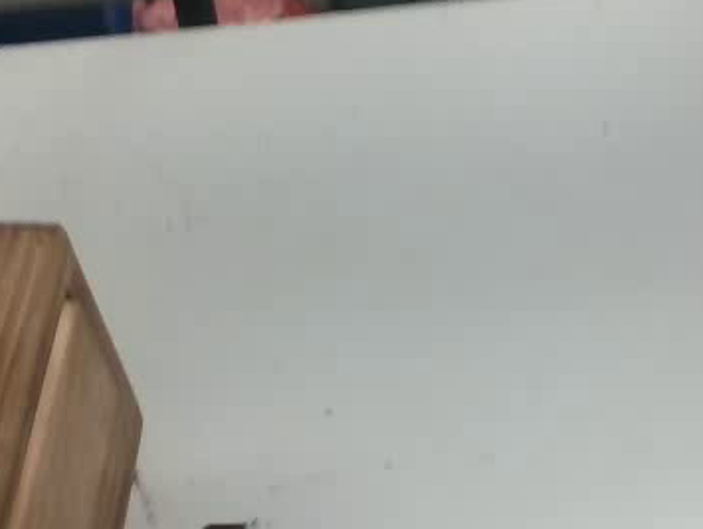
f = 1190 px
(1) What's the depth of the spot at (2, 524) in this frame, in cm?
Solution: 35.2
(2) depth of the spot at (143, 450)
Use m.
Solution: 0.499
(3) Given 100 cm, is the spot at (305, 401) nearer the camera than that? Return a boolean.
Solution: true
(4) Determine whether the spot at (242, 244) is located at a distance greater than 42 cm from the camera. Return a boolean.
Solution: true
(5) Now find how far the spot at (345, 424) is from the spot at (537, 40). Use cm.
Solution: 24.6
